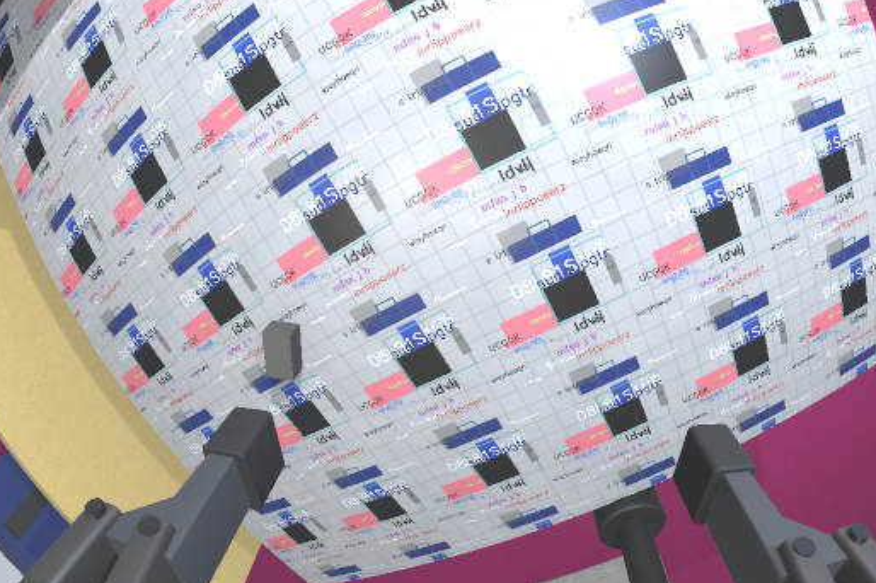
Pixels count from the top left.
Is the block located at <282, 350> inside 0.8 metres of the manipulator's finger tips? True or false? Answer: True.
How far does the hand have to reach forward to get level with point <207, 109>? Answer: ~11.6 inches.
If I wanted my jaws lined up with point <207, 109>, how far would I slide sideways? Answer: 10.0 inches to the left.
